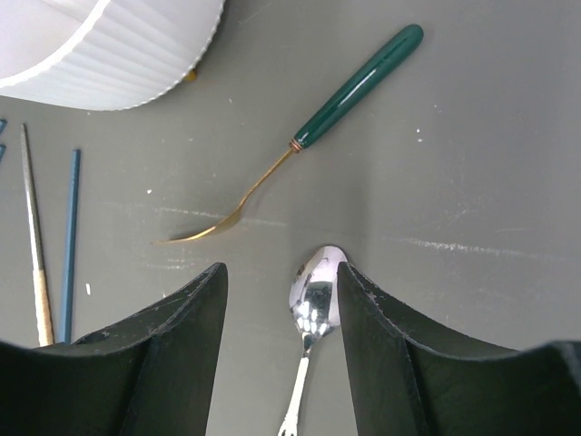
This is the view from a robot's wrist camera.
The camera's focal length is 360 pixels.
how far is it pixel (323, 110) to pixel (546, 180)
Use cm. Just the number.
12.0

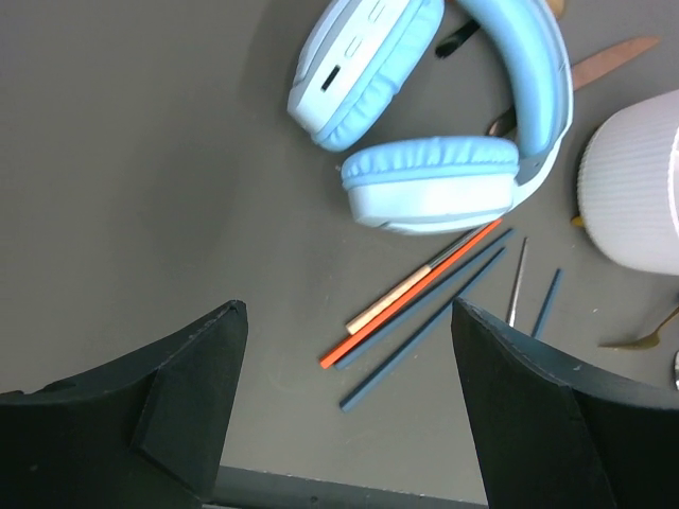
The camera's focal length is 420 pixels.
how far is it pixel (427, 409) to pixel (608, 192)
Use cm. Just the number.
22.4

